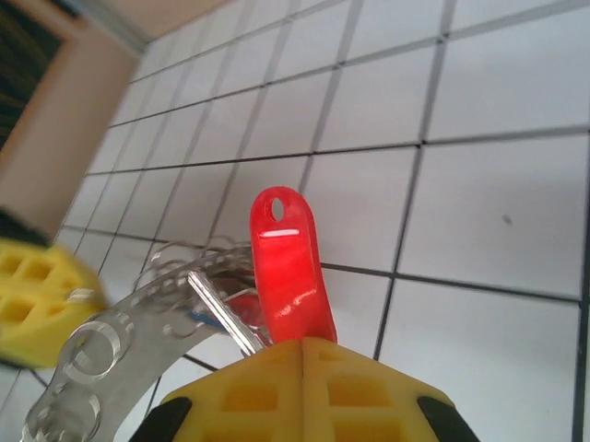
Question: depth from camera for point (487, 98)
[A] 25.0 centimetres
[B] 14.8 centimetres
[C] 8.7 centimetres
[D] 5.1 centimetres
Answer: [A] 25.0 centimetres

Question: Please determine whether the key at (288, 262) is closer to the camera than point (312, 113).
[A] Yes
[B] No
Answer: [A] Yes

Question: Tell me the distance from the camera to point (65, 420).
[A] 3.1 centimetres
[B] 15.1 centimetres
[C] 6.9 centimetres
Answer: [B] 15.1 centimetres

Question: How far away from the viewer does point (476, 190) sit?
[A] 43.3 centimetres
[B] 12.3 centimetres
[C] 81.3 centimetres
[D] 23.0 centimetres
Answer: [D] 23.0 centimetres

Question: Range to point (433, 267)?
[A] 14.2 centimetres
[B] 58.2 centimetres
[C] 36.4 centimetres
[D] 22.7 centimetres
Answer: [D] 22.7 centimetres

